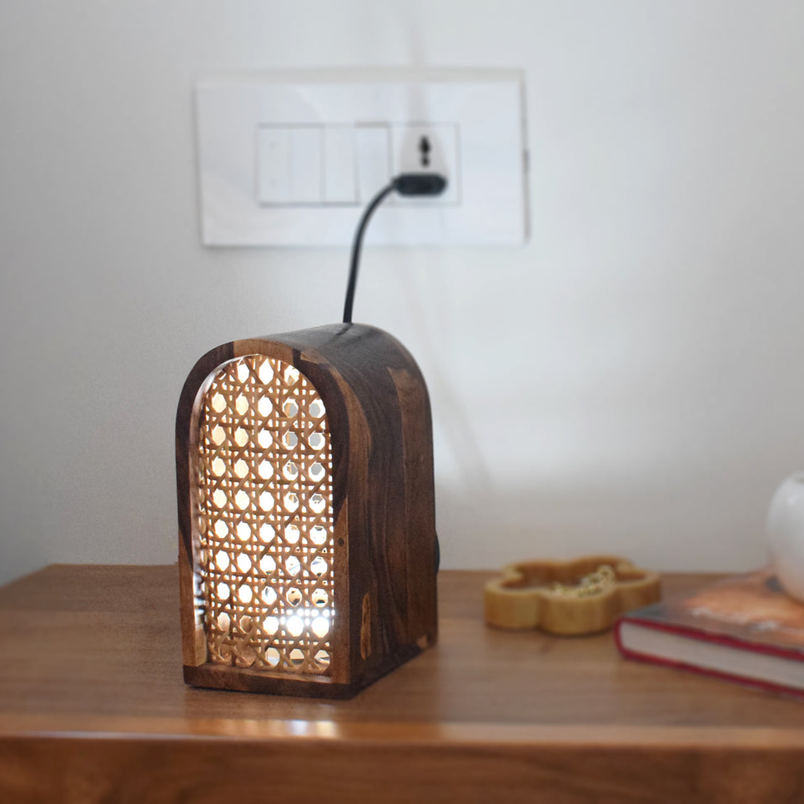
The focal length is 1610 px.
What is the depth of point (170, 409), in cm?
80.6
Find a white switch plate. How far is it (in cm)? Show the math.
Position in the image: (355, 152)
Opposite edges: (201, 159), (524, 154)
Apparent span = √((524 - 201)² + (159 - 154)²) = 323 px
Physical span ≈ 20.3 cm
Distance from the camera = focal length × physical span / apparent span = 1610 × 20.3 / 323 = 101.2 cm
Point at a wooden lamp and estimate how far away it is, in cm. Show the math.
Position in the image: (306, 509)
Opposite edges: (292, 693), (396, 180)
Apparent span = √((396 - 292)² + (693 - 180)²) = 523 px
Physical span ≈ 26.2 cm
Distance from the camera = focal length × physical span / apparent span = 1610 × 26.2 / 523 = 80.7 cm
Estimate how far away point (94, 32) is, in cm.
97.2
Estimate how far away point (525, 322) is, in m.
1.040
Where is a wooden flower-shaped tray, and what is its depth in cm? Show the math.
Position in the image: (568, 595)
Opposite edges: (484, 603), (659, 586)
Apparent span = √((659 - 484)² + (603 - 586)²) = 176 px
Physical span ≈ 10.1 cm
Distance from the camera = focal length × physical span / apparent span = 1610 × 10.1 / 176 = 92.4 cm
